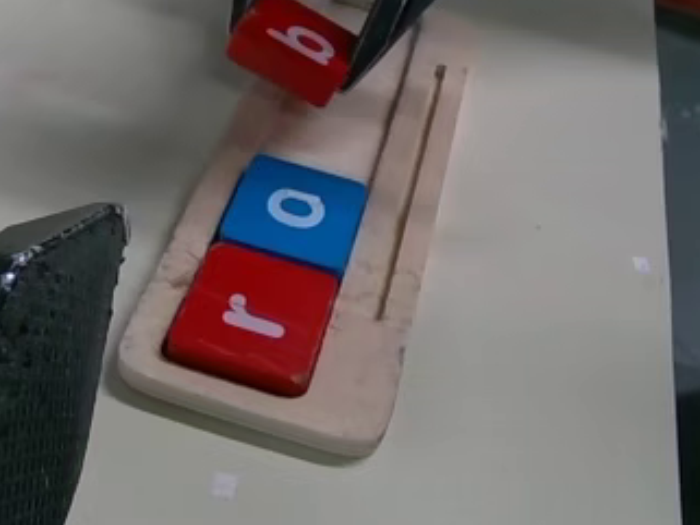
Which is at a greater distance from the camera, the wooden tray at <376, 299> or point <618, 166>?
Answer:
Point <618, 166> is the farther one.
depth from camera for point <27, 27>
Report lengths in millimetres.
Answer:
Point <27, 27> sits about 263 mm away.
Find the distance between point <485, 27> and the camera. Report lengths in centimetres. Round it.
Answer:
Maybe 31 cm.
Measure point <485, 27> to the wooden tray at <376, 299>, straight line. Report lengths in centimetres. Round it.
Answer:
~14 cm
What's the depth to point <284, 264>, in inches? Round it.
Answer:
Depth: 8 in.
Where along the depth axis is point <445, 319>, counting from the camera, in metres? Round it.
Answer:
Looks like 0.22 m.
